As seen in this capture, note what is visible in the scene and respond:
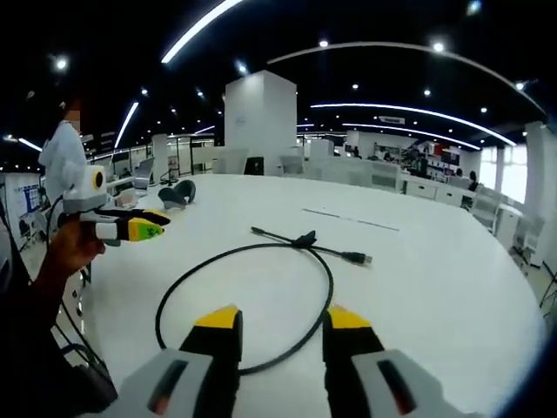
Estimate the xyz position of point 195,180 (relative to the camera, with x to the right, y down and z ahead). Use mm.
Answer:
(-666, -320, 1302)

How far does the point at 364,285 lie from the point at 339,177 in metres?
1.072

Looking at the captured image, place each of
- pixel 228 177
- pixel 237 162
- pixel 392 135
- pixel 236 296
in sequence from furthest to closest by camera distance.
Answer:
pixel 392 135, pixel 237 162, pixel 228 177, pixel 236 296

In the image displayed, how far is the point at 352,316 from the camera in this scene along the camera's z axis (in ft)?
0.268

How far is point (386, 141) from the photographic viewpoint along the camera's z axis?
16.787 ft

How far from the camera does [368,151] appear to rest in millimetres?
5553

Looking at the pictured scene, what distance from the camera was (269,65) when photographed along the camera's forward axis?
93.10 inches

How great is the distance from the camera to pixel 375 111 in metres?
4.454

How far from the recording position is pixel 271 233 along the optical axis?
0.382 meters

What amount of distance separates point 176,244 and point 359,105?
17.980 ft

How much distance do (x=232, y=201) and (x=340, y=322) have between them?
2.100ft

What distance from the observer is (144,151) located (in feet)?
15.944

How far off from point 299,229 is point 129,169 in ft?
23.115

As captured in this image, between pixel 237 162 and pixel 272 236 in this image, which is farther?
pixel 237 162

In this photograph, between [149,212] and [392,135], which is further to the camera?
[392,135]

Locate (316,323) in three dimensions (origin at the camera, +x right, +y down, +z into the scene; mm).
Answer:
(38, 108, 171)

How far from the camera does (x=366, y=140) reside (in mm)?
5461
